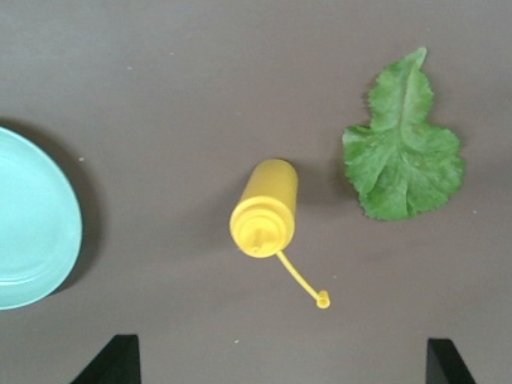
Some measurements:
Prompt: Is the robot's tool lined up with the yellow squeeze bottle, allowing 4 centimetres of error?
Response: Yes.

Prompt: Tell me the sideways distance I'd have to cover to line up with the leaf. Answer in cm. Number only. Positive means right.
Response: 9.9

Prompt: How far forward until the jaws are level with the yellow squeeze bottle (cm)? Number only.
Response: 18.8

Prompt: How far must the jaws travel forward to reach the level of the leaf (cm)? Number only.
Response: 32.7

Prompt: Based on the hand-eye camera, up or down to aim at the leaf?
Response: up

